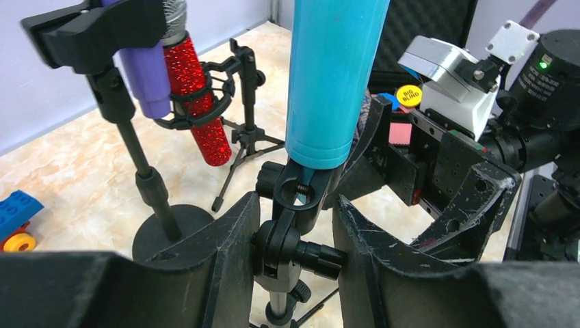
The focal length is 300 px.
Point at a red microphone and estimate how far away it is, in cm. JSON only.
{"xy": [186, 72], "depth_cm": 29.1}
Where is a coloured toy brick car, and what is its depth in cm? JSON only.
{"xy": [20, 206], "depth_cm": 36.0}
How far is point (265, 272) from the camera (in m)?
0.120
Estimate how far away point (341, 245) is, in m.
0.107
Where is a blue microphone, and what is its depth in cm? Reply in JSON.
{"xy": [337, 29], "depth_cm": 9.8}
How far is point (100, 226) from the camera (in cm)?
40.0
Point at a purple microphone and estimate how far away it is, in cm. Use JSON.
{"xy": [143, 59], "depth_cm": 22.1}
